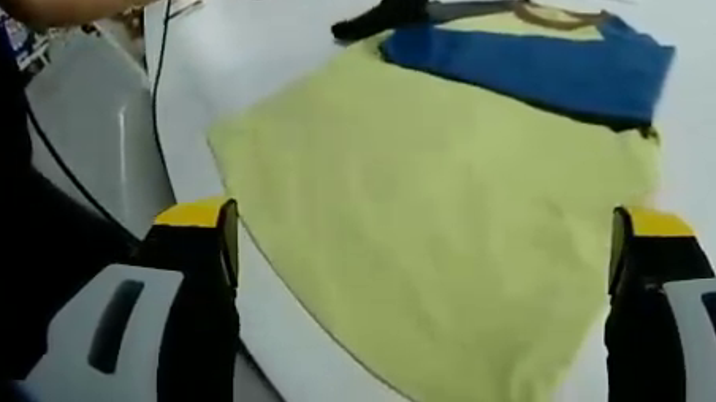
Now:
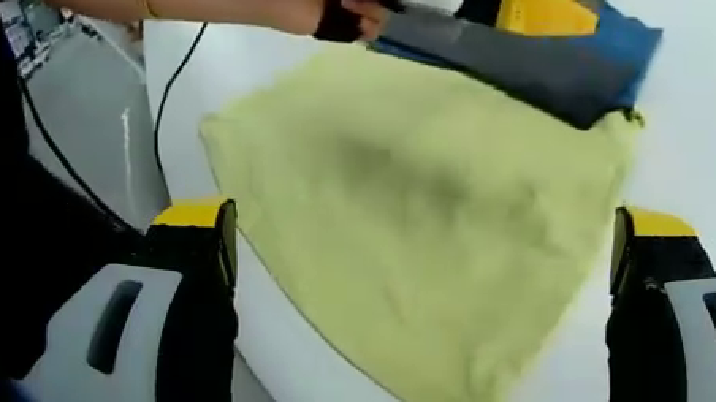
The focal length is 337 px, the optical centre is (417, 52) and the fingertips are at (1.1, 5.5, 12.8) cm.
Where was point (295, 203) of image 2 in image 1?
[308, 210]
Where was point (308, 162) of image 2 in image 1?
[320, 169]
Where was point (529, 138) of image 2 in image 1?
[548, 153]
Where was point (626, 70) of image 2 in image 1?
[640, 87]
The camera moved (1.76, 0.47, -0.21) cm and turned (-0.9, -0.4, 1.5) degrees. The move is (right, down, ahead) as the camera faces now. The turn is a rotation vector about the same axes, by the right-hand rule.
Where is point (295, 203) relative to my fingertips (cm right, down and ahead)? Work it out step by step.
Same point in image 1: (308, 210)
Lens distortion: too large to triangulate
Depth by eye ≈ 20.7 cm
Right of the camera ≈ -8.5 cm
Down from the camera ≈ 10.5 cm
Offset = (right, down, depth) - fingertips = (-8.5, 10.5, 20.7) - (1.1, 5.5, 12.8) = (-9.6, 5.0, 7.9) cm
Would the fingertips close on that exact spot? no
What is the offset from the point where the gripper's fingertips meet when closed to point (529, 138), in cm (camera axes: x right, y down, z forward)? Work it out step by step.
Same point in image 1: (548, 153)
Lens distortion: too large to triangulate
Depth by eye ≈ 22.3 cm
Right of the camera ≈ 7.9 cm
Down from the camera ≈ 6.1 cm
Offset = (right, down, depth) - fingertips = (7.9, 6.1, 22.3) - (1.1, 5.5, 12.8) = (6.8, 0.6, 9.5) cm
Would the fingertips close on that exact spot? no
